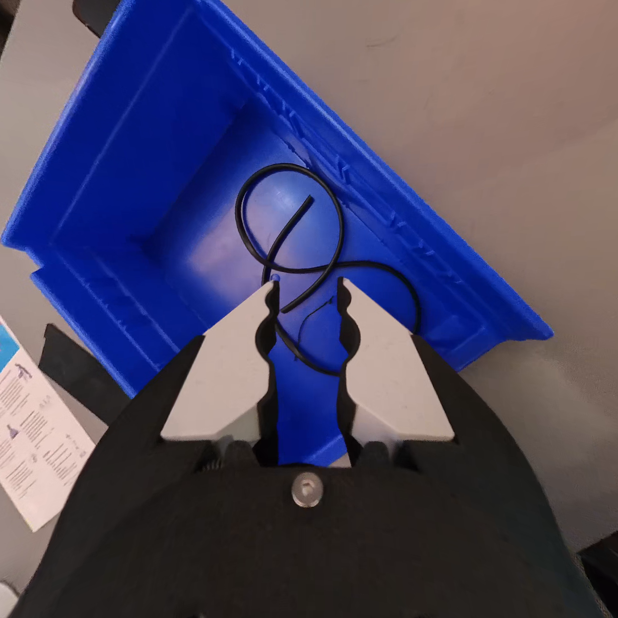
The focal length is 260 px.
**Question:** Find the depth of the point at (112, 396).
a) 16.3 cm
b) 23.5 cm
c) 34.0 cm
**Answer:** c) 34.0 cm

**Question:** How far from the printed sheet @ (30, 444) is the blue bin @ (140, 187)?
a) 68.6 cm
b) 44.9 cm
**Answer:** b) 44.9 cm

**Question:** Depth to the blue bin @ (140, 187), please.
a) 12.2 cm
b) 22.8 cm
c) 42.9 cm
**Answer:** b) 22.8 cm

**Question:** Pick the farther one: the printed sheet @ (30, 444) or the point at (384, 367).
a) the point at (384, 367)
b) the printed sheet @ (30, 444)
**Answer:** b) the printed sheet @ (30, 444)

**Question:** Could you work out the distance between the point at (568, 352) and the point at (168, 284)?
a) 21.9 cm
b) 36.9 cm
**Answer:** b) 36.9 cm

